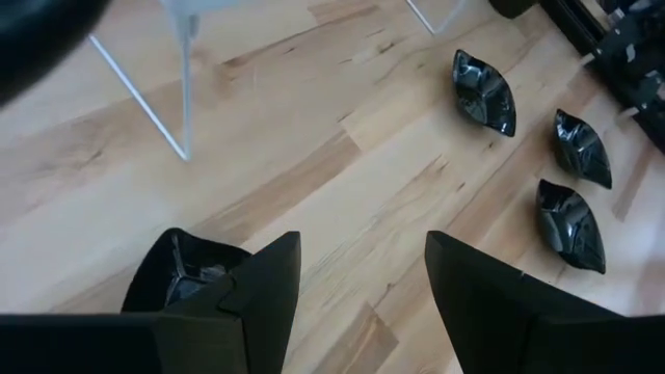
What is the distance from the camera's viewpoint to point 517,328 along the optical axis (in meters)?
0.062

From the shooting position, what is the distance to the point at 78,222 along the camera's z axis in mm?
204

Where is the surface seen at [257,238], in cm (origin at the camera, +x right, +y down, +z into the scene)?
(-5.6, 3.4, 24.3)

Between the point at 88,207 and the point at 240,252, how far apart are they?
0.324ft

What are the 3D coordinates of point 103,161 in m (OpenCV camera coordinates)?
(-0.153, -0.019, 0.220)

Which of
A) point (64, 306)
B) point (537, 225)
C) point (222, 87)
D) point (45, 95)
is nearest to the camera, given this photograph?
point (64, 306)

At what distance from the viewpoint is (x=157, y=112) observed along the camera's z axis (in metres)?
0.245

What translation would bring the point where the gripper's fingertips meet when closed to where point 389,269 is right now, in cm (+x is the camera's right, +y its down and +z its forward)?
(3.5, 4.6, 16.7)

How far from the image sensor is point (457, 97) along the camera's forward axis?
359 millimetres

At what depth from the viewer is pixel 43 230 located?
0.196 meters

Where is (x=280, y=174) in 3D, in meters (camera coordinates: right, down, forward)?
(-0.043, -0.013, 0.267)

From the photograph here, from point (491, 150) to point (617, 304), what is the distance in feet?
0.734

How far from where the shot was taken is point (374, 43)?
14.23 inches

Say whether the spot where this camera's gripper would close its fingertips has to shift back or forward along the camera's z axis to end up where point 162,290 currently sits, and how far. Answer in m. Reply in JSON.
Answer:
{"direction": "forward", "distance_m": 0.082}

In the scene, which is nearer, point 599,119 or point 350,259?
point 350,259

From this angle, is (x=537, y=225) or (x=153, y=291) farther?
(x=537, y=225)

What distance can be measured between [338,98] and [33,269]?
25.2cm

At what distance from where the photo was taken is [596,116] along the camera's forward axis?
0.496 metres

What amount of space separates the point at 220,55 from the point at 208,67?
0.057 feet

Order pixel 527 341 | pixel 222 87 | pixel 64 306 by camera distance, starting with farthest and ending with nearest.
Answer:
pixel 222 87
pixel 64 306
pixel 527 341

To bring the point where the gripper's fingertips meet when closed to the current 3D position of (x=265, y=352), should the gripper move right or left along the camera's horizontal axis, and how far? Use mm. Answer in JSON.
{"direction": "left", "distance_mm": 25}

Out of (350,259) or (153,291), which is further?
(350,259)

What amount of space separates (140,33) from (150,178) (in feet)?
0.398

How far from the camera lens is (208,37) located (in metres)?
0.284

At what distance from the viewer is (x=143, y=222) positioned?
0.714 ft

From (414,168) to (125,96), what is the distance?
24.6cm

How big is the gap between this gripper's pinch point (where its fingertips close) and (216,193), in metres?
0.165
